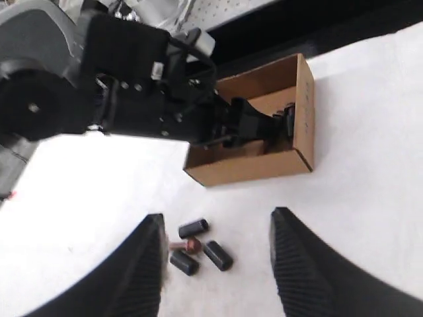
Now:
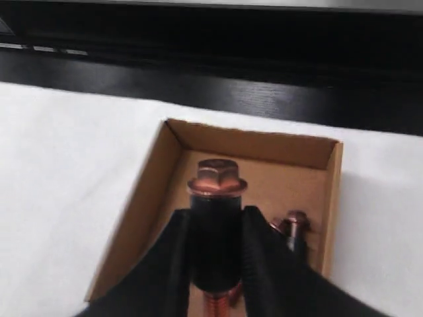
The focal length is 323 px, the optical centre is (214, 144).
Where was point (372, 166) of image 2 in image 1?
[336, 67]
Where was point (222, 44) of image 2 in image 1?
[238, 49]
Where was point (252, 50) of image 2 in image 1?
[257, 44]
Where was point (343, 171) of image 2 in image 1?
[319, 77]
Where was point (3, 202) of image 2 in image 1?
[132, 170]
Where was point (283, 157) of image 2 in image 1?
[279, 84]
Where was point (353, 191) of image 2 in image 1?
[326, 84]
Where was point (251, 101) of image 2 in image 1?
hidden
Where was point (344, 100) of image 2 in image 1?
[317, 44]
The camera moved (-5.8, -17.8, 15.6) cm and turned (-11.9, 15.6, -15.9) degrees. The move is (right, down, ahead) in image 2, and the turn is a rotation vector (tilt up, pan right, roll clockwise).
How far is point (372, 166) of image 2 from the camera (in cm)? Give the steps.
Match in image 1: (336, 67)
Lens distortion: small
Without the rotation = (336, 67) rotated by (11.9, -15.6, 15.9) degrees = (273, 26)
Shift in y = 26 - 166 = -140 px
Pixels from centre = 26 - 144 = -118 px
Depth = (focal length * move down - pixels from centre * move ahead) / shift = (323 * (-17.8) - (-118) * 15.6) / (-140) = (-5749.4 - (-1840.8)) / (-140) = -3908.6 / (-140) = 27.9 cm
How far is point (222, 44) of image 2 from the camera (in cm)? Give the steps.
Match in image 1: (238, 49)
Lens distortion: small
Without the rotation = (238, 49) rotated by (11.9, -15.6, 15.9) degrees = (186, -31)
Shift in y = -31 - 44 = -75 px
Pixels from centre = -31 - 144 = -175 px
Depth = (focal length * move down - pixels from centre * move ahead) / shift = (323 * (-17.8) - (-175) * 15.6) / (-75) = (-5749.4 - (-2730)) / (-75) = -3019.4 / (-75) = 40.3 cm
